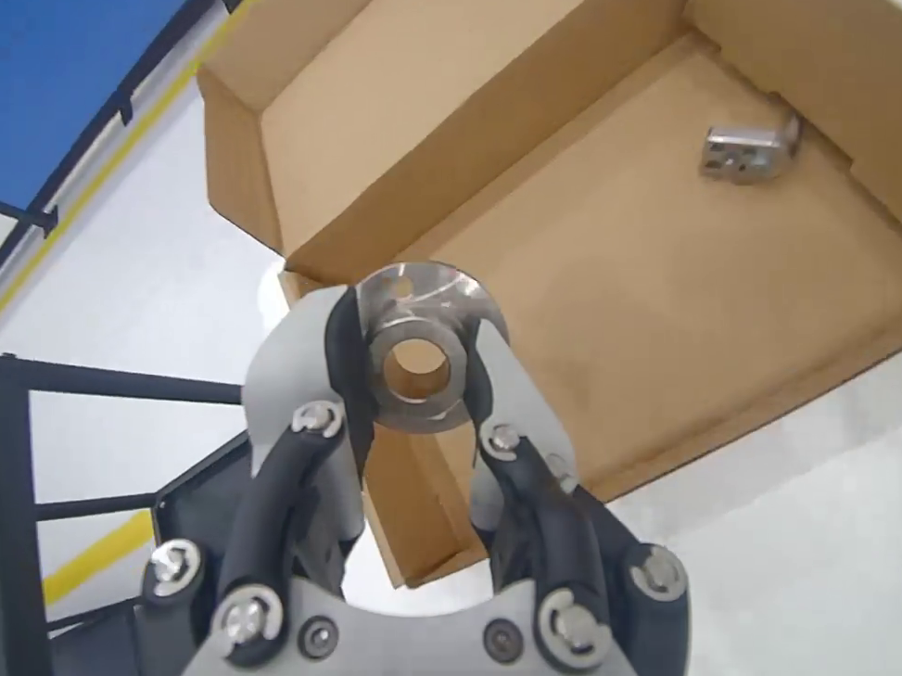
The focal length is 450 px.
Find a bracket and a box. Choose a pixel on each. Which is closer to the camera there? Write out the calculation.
Bracket: pixel (750, 149), depth ≈ 21.9 cm
Box: pixel (620, 284), depth ≈ 24.5 cm
Comparison: 21.9 < 24.5
Answer: bracket
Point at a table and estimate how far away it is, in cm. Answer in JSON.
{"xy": [825, 564], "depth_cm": 18.1}
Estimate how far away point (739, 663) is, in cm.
19.0
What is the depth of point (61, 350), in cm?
147.8
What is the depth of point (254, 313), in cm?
103.0
